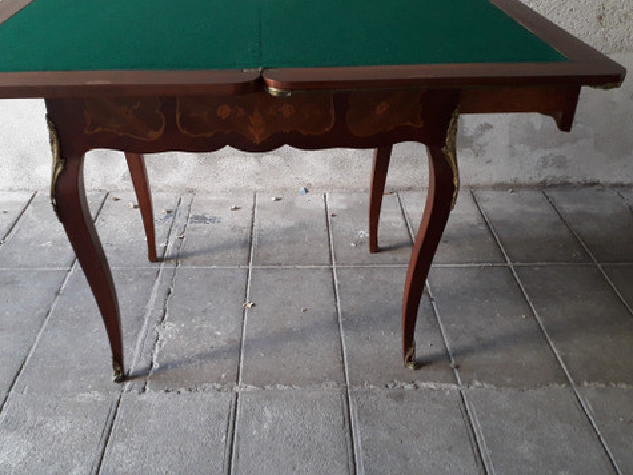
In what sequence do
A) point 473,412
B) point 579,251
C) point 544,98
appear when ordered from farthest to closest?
point 579,251 → point 473,412 → point 544,98

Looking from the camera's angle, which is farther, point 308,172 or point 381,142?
point 308,172

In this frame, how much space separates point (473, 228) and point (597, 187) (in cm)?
74

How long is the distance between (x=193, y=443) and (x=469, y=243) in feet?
4.53

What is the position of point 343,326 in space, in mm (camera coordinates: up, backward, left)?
(-290, -2067, -86)

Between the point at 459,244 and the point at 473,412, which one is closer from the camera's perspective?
the point at 473,412

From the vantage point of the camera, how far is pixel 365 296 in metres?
2.21

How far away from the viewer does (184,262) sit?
7.80 feet

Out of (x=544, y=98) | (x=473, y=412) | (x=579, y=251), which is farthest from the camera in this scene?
(x=579, y=251)

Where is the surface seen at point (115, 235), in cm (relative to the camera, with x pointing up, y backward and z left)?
(1, -254, 82)

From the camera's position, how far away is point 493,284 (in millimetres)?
2276

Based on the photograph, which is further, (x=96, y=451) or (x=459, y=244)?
(x=459, y=244)

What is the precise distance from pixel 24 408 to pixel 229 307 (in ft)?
2.33

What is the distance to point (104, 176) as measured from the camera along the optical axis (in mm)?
2832

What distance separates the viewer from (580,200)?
284 centimetres

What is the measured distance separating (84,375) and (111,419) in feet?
0.70

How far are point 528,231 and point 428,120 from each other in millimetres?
1299

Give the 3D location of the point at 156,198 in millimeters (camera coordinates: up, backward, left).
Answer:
(178, -2839, 727)

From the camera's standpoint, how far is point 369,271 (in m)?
2.34

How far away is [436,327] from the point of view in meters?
2.07

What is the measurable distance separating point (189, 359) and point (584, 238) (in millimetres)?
1630

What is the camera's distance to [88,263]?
5.33 ft

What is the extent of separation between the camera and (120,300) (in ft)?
7.09
